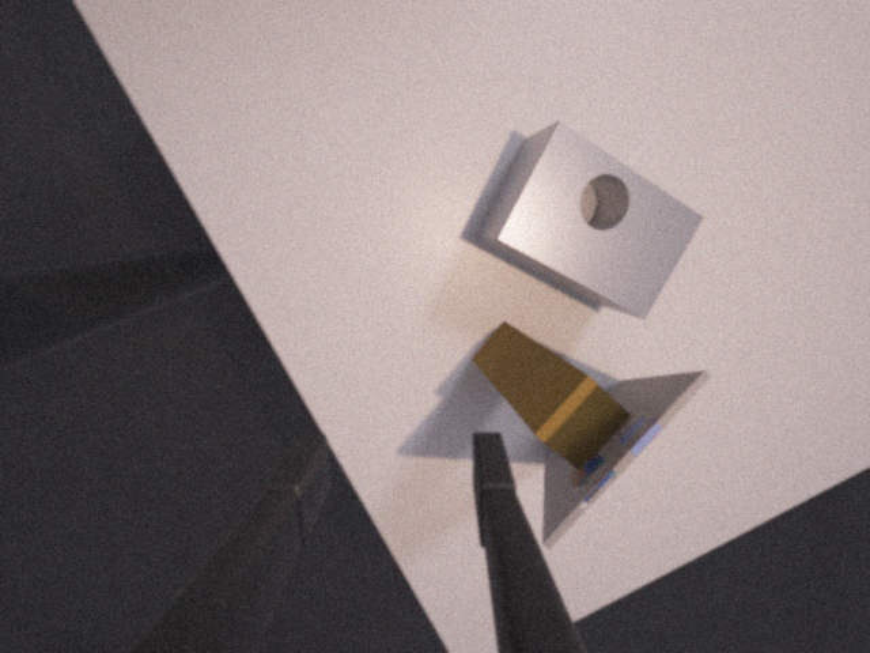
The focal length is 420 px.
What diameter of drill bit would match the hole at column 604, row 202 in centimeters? 4
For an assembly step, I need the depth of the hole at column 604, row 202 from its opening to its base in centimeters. 4
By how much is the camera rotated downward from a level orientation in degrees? 74
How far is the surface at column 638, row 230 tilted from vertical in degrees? 90
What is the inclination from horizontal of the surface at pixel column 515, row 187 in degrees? 90
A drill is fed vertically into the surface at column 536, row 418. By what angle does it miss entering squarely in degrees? 90
